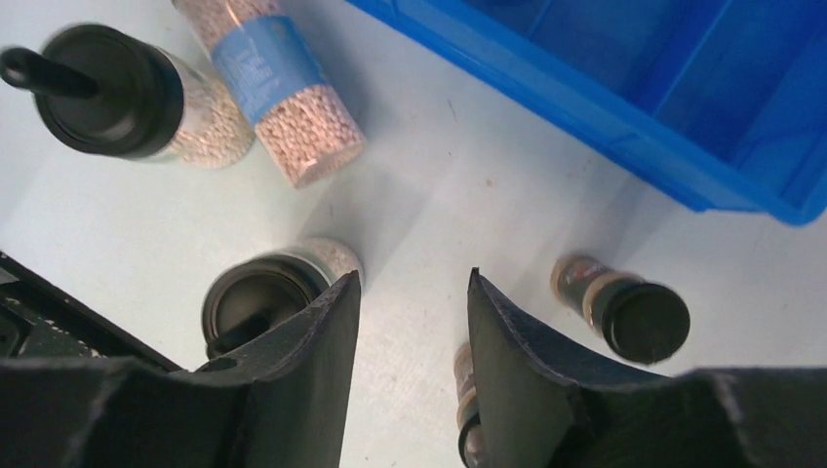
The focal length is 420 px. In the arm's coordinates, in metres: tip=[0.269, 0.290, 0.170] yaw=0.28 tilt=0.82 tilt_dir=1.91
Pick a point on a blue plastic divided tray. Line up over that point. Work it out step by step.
Blue plastic divided tray: pixel (647, 70)
Spot straight below the gripper: (429, 242)
Error right in the picture ~ 0.147 m
Error up in the picture ~ 0.117 m
Picture right, in the arm's axes = (cos(yaw), sin(yaw)) = (cos(0.28), sin(0.28)) = (0.961, 0.276)
Picture up, in the arm's axes = (-sin(yaw), cos(yaw)) = (-0.276, 0.961)
Move = error right * picture right + error up * picture up = 0.147 * (0.961, 0.276) + 0.117 * (-0.276, 0.961) = (0.109, 0.153) m
Goal = tip + move = (0.269, 0.290) + (0.109, 0.153) = (0.378, 0.443) m
Distance to move = sqrt(0.109**2 + 0.153**2) = 0.188 m
Lined up to begin with (within 0.02 m)? 0.188 >= 0.02, so no
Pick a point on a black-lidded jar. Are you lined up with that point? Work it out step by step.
Black-lidded jar: pixel (633, 311)
Spot straight below the gripper: (429, 242)
Error right in the picture ~ 0.101 m
Error up in the picture ~ -0.024 m
Picture right, in the arm's axes = (cos(yaw), sin(yaw)) = (cos(0.28), sin(0.28)) = (0.961, 0.276)
Picture up, in the arm's axes = (-sin(yaw), cos(yaw)) = (-0.276, 0.961)
Move = error right * picture right + error up * picture up = 0.101 * (0.961, 0.276) + (-0.024) * (-0.276, 0.961) = (0.104, 0.005) m
Goal = tip + move = (0.269, 0.290) + (0.104, 0.005) = (0.373, 0.295) m
Distance to move = sqrt(0.104**2 + 0.005**2) = 0.104 m
Lined up (within 0.02 m)? 0.104 >= 0.02, so no
